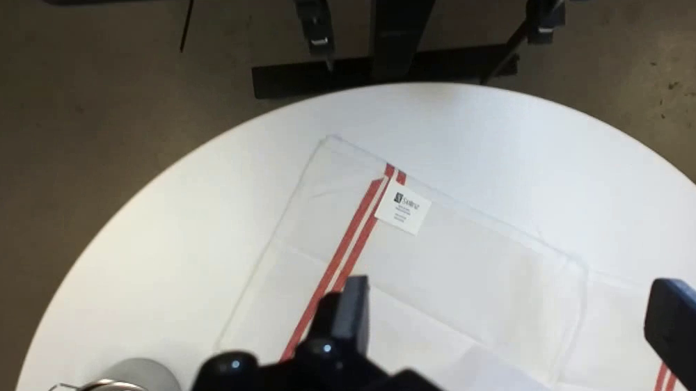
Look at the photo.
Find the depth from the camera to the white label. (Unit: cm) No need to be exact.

55 cm.

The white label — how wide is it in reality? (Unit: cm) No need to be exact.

5 cm.

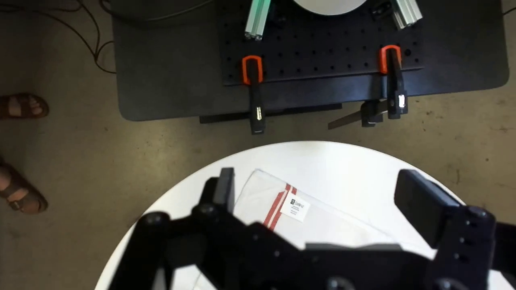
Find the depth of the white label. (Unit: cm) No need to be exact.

60 cm.

